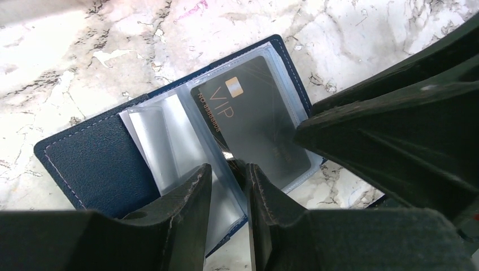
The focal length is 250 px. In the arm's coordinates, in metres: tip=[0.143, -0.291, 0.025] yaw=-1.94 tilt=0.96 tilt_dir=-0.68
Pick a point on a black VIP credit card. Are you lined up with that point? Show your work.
Black VIP credit card: at (238, 100)
Spot straight below the gripper: (225, 168)
Gap right in the image ~ 0.008 m
Gap up in the image ~ 0.044 m
Image right, in the arm's axes = (cos(yaw), sin(yaw)) = (cos(-1.94), sin(-1.94)) = (-0.361, -0.933)
Image up, in the arm's axes = (-sin(yaw), cos(yaw)) = (0.933, -0.361)
Move = gap right * image right + gap up * image up = 0.008 * (-0.361, -0.933) + 0.044 * (0.933, -0.361) = (0.038, -0.023) m
New position = tip + move = (0.143, -0.291) + (0.038, -0.023) = (0.181, -0.314) m
Length of the move = sqrt(0.038**2 + (-0.023)**2) = 0.044 m
Lined up (within 0.02 m)? 0.044 >= 0.02, so no
